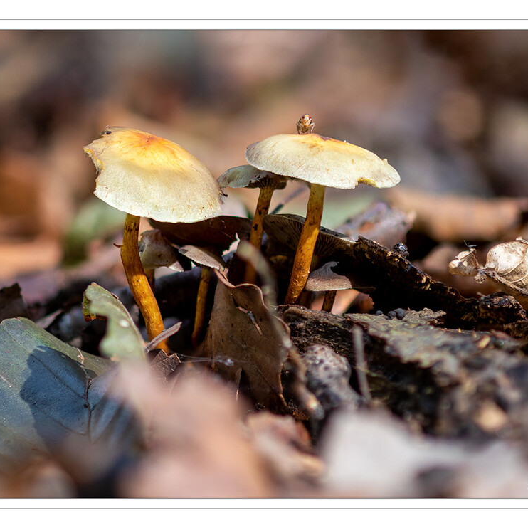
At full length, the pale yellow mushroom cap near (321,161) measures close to 4 cm.
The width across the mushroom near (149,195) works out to 3 cm.
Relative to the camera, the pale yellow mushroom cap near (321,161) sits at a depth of 18 cm.
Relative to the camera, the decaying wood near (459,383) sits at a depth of 15 cm.
